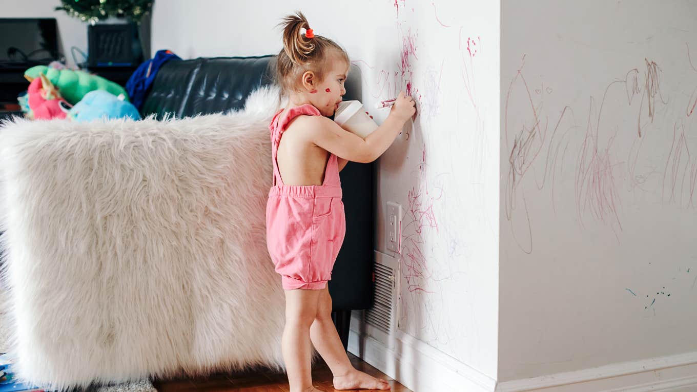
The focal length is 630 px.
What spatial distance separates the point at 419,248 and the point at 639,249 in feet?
1.52

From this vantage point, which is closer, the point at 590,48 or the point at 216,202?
the point at 590,48

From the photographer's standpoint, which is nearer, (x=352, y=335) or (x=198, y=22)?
(x=352, y=335)

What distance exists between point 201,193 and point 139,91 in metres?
1.76

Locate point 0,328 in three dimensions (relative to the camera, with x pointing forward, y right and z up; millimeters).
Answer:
(1888, -1035, -394)

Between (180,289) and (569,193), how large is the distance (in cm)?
86

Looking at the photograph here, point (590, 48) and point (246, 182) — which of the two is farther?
point (246, 182)

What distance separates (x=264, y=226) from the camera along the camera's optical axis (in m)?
1.51

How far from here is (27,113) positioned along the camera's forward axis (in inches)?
130

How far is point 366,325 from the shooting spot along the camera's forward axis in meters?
1.72

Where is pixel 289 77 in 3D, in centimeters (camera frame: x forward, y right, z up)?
(144, -13, 27)

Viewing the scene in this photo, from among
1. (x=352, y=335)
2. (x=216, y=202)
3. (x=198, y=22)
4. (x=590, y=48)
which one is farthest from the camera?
(x=198, y=22)

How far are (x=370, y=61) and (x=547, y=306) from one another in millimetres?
766

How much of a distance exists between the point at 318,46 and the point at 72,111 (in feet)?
5.85

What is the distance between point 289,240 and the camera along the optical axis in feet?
4.55

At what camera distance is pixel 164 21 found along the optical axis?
13.0 ft

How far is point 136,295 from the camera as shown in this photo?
1399mm

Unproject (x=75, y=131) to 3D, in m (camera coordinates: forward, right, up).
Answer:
(1.37, -0.59, 0.14)

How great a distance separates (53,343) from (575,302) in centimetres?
108

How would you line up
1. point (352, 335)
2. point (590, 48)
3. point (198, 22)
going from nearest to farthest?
point (590, 48) < point (352, 335) < point (198, 22)

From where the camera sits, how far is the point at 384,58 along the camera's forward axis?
5.17 feet

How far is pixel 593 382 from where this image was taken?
49.9 inches

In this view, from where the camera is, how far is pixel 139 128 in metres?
1.42
